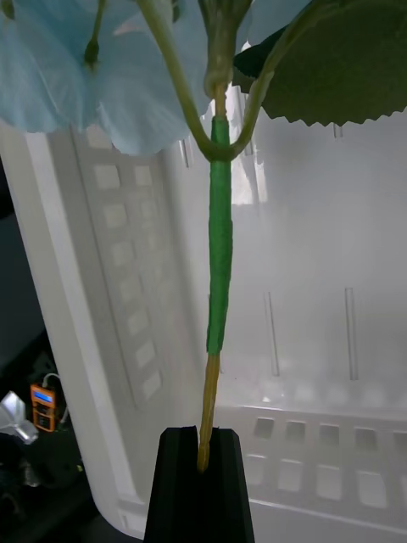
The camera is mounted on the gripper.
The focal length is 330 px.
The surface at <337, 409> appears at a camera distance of 26.6 cm.
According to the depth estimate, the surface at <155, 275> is 25.4 cm from the camera.
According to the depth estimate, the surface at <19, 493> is 170.1 cm from the camera.
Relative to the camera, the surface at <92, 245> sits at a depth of 19.9 cm.
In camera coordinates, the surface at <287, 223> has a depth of 24.3 cm.
